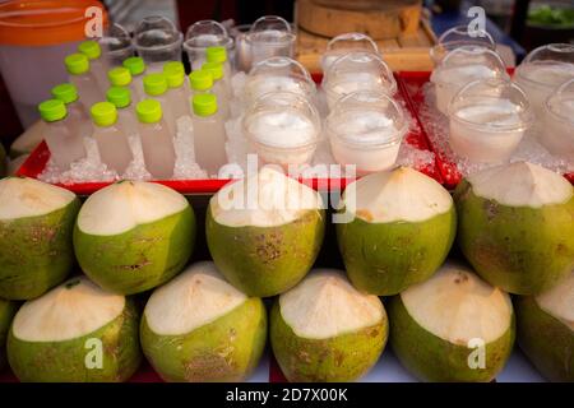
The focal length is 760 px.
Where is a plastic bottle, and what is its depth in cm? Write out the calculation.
Position in the image: (208, 134)
Edge pixels: (204, 93), (213, 174)
Apparent size = sqrt((213 - 204)^2 + (174 - 93)^2) = 81 px
Real size: about 11.1 cm
Depth = focal length * real size / apparent size = 760 * 11.1 / 81 = 104.1 cm
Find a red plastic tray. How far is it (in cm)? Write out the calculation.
Position in the image: (216, 185)
Edge pixels: (21, 174), (430, 147)
Apparent size = sqrt((430 - 21)^2 + (174 - 147)^2) = 410 px
Real size: about 58.0 cm
Depth = focal length * real size / apparent size = 760 * 58.0 / 410 = 107.5 cm
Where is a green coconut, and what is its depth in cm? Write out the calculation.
Position in the image: (75, 335)
Edge pixels: (8, 343), (137, 329)
Apparent size = sqrt((137 - 8)^2 + (343 - 329)^2) = 130 px
Real size: about 15.8 cm
Depth = focal length * real size / apparent size = 760 * 15.8 / 130 = 92.4 cm
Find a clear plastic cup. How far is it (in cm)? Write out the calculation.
Position in the image: (366, 130)
Edge pixels: (366, 91), (366, 172)
Apparent size = 172 - 91 = 81 px
Real size: about 11.3 cm
Depth = focal length * real size / apparent size = 760 * 11.3 / 81 = 106.0 cm
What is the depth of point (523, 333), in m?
0.952
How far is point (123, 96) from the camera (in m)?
1.058
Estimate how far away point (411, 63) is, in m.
1.453
